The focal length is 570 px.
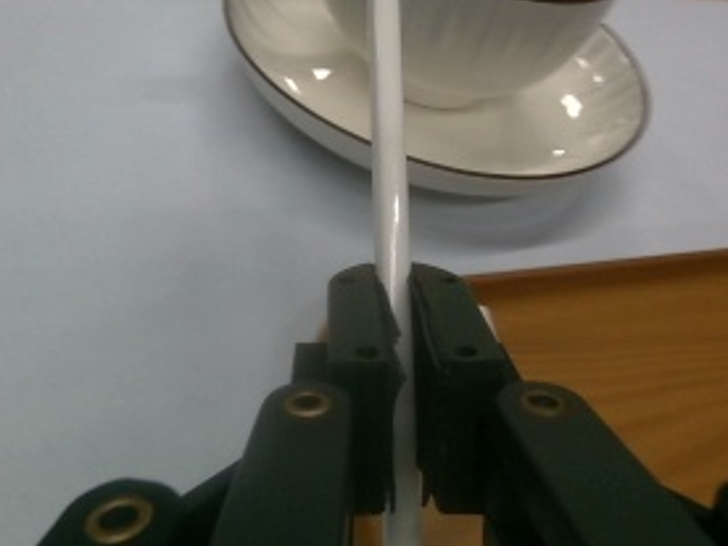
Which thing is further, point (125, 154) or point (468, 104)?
point (468, 104)

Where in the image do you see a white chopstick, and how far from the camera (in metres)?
(386,159), 0.099 metres

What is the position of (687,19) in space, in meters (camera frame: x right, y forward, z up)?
(0.211, 0.384, 0.166)

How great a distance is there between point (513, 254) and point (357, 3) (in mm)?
105

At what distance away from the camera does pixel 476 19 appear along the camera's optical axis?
7.20 inches

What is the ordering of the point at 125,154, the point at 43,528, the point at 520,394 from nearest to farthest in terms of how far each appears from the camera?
the point at 520,394
the point at 43,528
the point at 125,154

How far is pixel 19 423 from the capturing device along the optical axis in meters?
0.136

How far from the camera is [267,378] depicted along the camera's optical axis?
0.523ft

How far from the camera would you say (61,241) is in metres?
0.171

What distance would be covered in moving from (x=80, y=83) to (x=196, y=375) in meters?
0.135

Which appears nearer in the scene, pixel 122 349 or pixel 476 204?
pixel 122 349

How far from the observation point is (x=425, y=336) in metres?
0.081

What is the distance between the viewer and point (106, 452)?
0.137m

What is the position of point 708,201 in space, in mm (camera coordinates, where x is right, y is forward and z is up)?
(156, 266, 32)

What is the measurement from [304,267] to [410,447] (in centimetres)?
11.0

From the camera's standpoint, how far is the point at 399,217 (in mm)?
96

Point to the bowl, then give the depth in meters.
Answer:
(478, 27), 0.185 meters

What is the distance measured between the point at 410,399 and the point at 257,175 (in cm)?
14.2

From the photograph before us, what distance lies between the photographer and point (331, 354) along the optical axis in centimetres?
7.5
